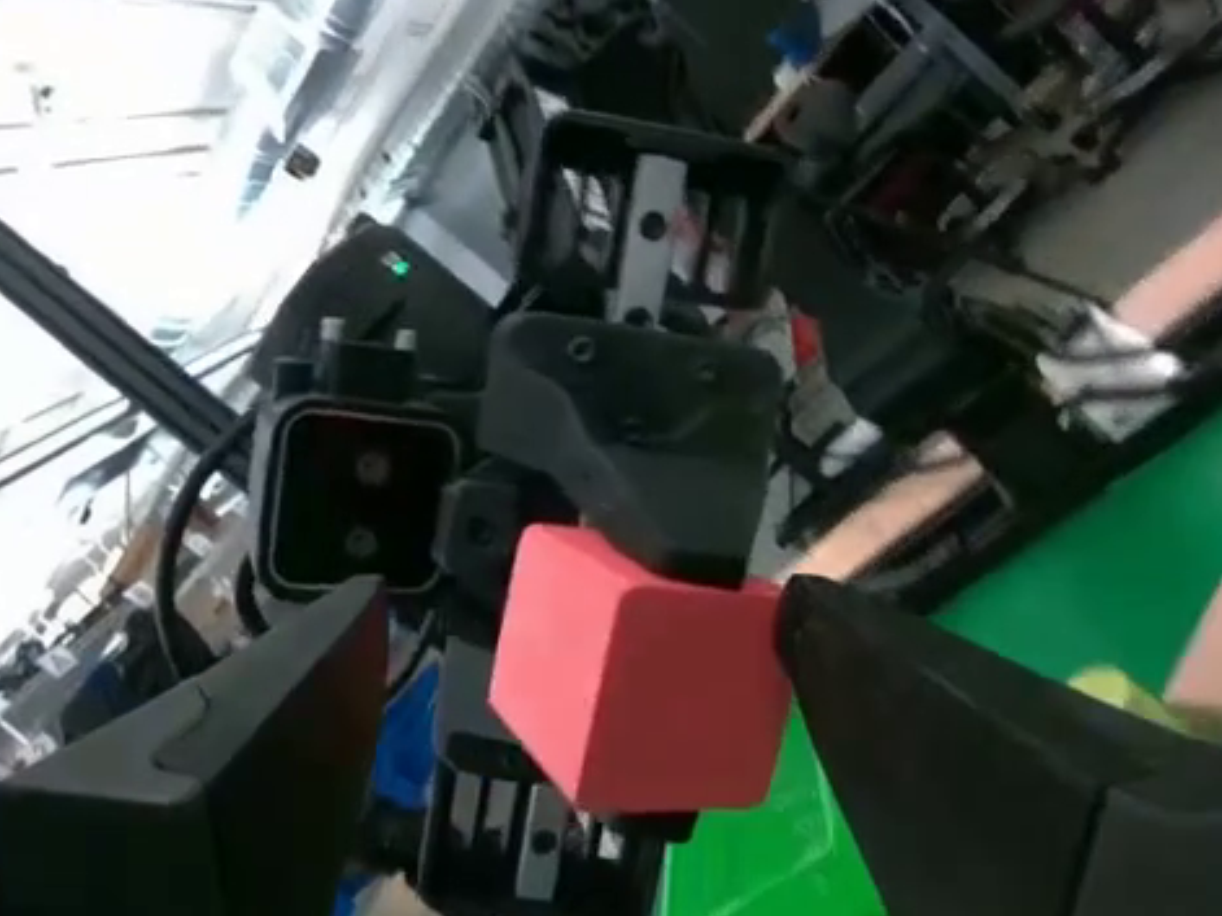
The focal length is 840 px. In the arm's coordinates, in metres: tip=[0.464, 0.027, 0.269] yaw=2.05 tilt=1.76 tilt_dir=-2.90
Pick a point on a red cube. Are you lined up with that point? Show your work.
Red cube: pixel (636, 660)
Spot straight below the gripper: (587, 608)
Offset right in the picture ≈ 0.000 m
Offset up in the picture ≈ -0.006 m
Picture right, in the arm's axes = (cos(yaw), sin(yaw)) = (cos(2.05), sin(2.05)) = (-0.461, 0.887)
Picture up, in the arm's axes = (-sin(yaw), cos(yaw)) = (-0.887, -0.461)
Move = offset right × picture right + offset up × picture up = 0.000 × (-0.461, 0.887) + (-0.006) × (-0.887, -0.461) = (0.005, 0.003) m
Target = tip + move = (0.464, 0.027) + (0.005, 0.003) = (0.469, 0.030) m
Distance to move = √(0.005² + 0.003²) = 0.006 m
Lined up (within 0.02 m)? 0.006 < 0.02, so yes
